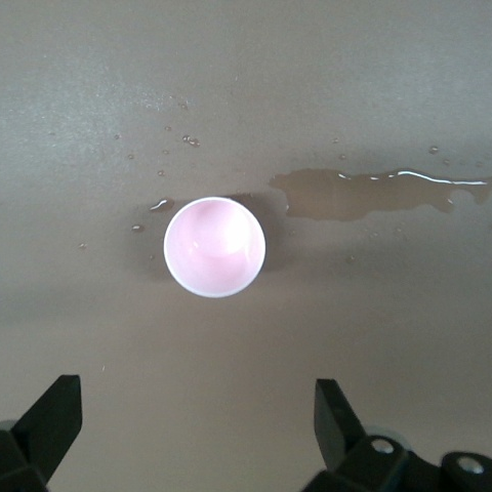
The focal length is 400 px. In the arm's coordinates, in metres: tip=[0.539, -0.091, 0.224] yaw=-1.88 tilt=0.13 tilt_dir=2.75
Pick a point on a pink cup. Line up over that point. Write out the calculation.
Pink cup: at (214, 243)
Spot straight below the gripper: (215, 262)
Gap right in the image ≈ 0.000 m
Gap up in the image ≈ 0.020 m
Image right, in the arm's axes = (cos(yaw), sin(yaw)) = (cos(-1.88), sin(-1.88)) = (-0.304, -0.953)
Image up, in the arm's axes = (-sin(yaw), cos(yaw)) = (0.953, -0.304)
Move = gap right × image right + gap up × image up = 0.000 × (-0.304, -0.953) + 0.020 × (0.953, -0.304) = (0.019, -0.006) m
New position = tip + move = (0.539, -0.091) + (0.019, -0.006) = (0.558, -0.097) m
Distance to move = √(0.019² + (-0.006)²) = 0.01992 m
Already lined up (within 0.02 m)? 0.01992 < 0.02, so yes
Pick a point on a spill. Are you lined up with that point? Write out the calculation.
Spill: at (319, 194)
Spot straight below the gripper: (215, 262)
Gap right in the image ≈ 0.099 m
Gap up in the image ≈ 0.065 m
Image right, in the arm's axes = (cos(yaw), sin(yaw)) = (cos(-1.88), sin(-1.88)) = (-0.304, -0.953)
Image up, in the arm's axes = (-sin(yaw), cos(yaw)) = (0.953, -0.304)
Move = gap right × image right + gap up × image up = 0.099 × (-0.304, -0.953) + 0.065 × (0.953, -0.304) = (0.032, -0.114) m
New position = tip + move = (0.539, -0.091) + (0.032, -0.114) = (0.571, -0.205) m
Distance to move = √(0.032² + (-0.114)²) = 0.118 m
Lined up (within 0.02 m)? 0.118 ≥ 0.02, so no
